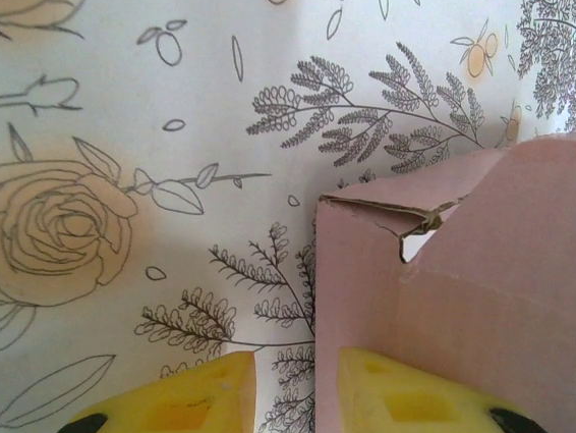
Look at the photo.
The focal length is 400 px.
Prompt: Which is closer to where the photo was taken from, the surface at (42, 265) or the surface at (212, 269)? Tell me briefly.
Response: The closer one is the surface at (42, 265).

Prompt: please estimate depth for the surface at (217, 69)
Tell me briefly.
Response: That's 7.9 cm.

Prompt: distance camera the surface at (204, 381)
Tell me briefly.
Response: About 7.5 cm.

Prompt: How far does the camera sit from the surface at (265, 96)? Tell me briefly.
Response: It's 8.8 cm away.

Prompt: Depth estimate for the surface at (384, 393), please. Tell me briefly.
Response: Looks like 6.9 cm.

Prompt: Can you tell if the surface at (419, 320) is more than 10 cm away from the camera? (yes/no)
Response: No.

